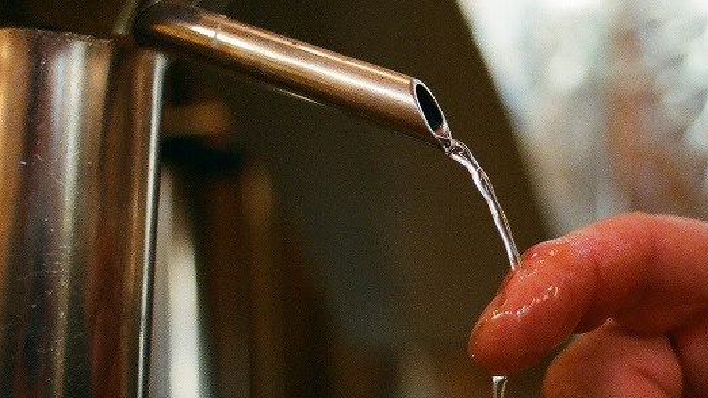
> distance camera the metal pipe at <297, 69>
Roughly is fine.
The depth is 12 inches.
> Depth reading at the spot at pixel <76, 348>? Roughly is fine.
I'd estimate 12 inches.
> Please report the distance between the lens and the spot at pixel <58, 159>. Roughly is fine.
Looks like 12 inches.
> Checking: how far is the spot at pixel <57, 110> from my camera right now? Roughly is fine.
Roughly 12 inches from the viewpoint.
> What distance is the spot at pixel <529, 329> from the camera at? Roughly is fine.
I'd say 13 inches.
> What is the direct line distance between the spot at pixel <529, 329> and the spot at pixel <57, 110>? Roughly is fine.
Looks like 5 inches.
